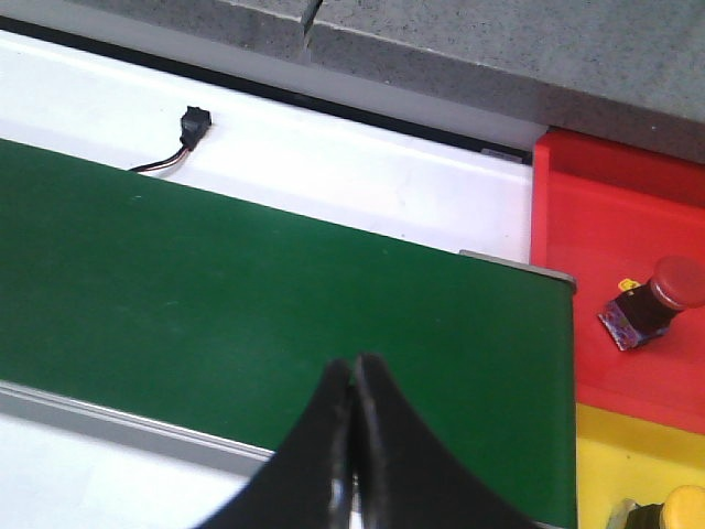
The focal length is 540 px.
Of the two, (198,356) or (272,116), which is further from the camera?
(272,116)

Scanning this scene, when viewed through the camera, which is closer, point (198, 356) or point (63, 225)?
point (198, 356)

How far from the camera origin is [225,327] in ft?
0.993

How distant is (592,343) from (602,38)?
0.263 metres

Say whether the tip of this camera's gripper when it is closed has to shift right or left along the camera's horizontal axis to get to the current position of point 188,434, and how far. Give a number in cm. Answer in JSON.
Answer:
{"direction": "left", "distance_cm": 8.3}

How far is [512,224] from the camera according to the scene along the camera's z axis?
1.519 ft

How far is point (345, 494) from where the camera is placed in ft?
0.221

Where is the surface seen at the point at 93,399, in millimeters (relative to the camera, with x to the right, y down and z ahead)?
(-128, 74, 273)

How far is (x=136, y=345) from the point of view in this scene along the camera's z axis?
29.0 centimetres

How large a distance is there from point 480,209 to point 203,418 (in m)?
0.295

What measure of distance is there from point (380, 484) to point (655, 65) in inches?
19.59

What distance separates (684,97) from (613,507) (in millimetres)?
314

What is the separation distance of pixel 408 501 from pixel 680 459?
378mm

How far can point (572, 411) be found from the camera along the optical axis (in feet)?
0.997

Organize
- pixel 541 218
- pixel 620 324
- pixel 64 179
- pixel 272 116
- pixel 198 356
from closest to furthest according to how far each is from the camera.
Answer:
pixel 198 356, pixel 64 179, pixel 620 324, pixel 541 218, pixel 272 116

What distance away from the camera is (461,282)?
339mm

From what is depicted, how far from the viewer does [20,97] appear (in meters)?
0.474

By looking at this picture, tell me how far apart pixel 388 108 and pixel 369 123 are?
24 mm

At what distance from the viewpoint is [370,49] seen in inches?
17.20

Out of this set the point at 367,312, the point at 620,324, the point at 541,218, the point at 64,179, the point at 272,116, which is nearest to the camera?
the point at 367,312

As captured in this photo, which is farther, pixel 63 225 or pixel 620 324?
pixel 620 324

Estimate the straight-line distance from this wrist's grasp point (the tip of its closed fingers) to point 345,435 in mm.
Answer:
35

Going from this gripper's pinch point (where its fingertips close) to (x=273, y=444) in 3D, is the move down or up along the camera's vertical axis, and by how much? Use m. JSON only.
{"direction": "down", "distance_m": 0.064}

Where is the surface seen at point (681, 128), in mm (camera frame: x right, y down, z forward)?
(260, -96, 428)

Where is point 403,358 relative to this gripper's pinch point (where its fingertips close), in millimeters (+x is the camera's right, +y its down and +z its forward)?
(28, 29, 190)

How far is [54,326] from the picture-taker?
0.953 feet

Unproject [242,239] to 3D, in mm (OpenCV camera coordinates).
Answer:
(-66, -7, 336)
